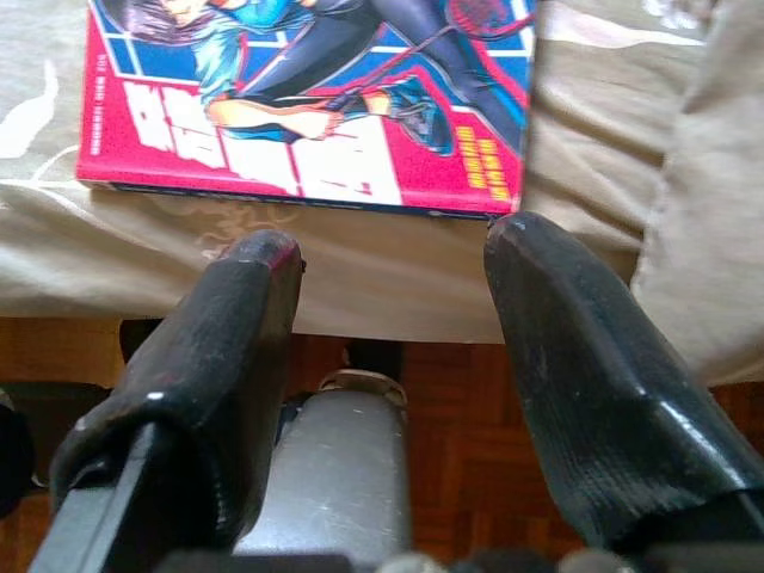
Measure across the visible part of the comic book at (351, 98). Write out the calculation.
Physical size ≈ 21.4 cm
Opposite edges: (84, 80), (525, 110)
Size in the image = √((525 - 84)² + (110 - 80)²) = 442 px
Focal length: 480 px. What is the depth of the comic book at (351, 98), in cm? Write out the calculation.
Distance from the camera = focal length · physical size / size in the image = 480 · 21.4 / 442 = 23.2 cm
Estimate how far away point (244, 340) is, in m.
0.06
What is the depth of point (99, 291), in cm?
26.6
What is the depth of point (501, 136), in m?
0.22
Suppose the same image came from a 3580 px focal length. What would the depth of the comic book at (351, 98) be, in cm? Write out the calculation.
Distance from the camera = focal length · physical size / size in the image = 3580 · 21.4 / 442 = 173.3 cm
